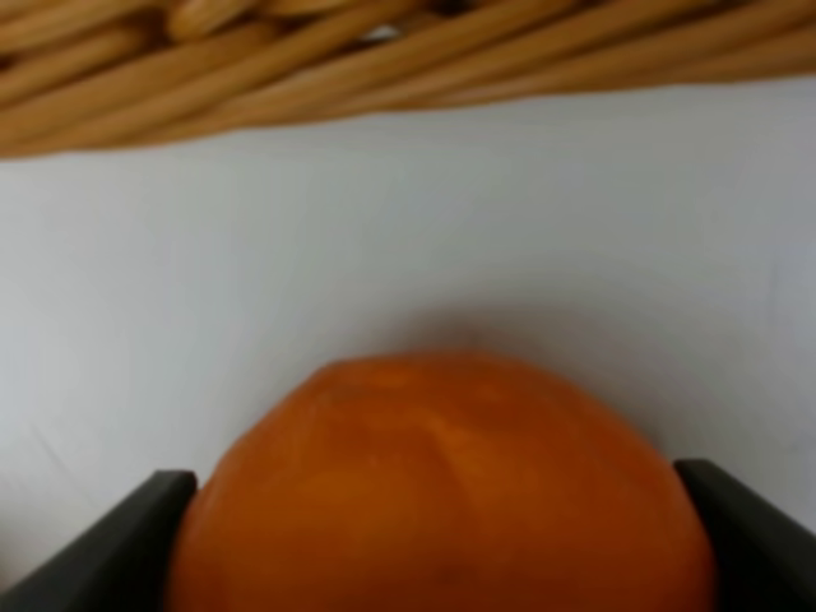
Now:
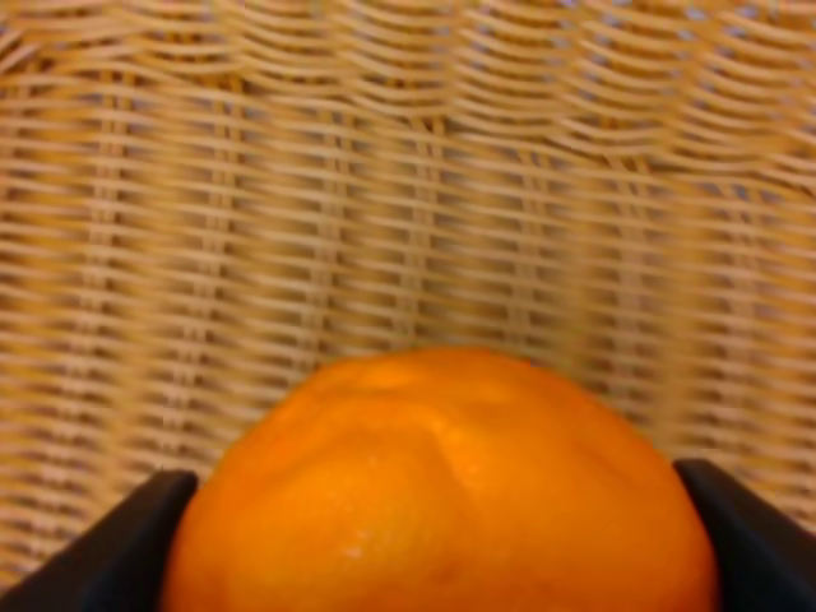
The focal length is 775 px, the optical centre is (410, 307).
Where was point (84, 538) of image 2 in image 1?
on the gripper
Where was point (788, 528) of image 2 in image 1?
on the gripper
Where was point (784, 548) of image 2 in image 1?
on the gripper
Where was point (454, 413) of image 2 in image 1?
moved
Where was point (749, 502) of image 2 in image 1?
on the gripper
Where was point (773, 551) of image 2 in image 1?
on the gripper
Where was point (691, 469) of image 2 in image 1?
on the gripper
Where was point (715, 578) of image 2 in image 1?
on the gripper
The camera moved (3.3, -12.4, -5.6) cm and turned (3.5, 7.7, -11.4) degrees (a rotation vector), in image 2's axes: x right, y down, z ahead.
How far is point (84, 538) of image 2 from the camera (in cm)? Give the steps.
In image 1: it moves with the camera, so can't triangulate
Depth ≈ 9.6 cm
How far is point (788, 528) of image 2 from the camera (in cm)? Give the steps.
In image 1: it moves with the camera, so can't triangulate
Depth ≈ 9.4 cm
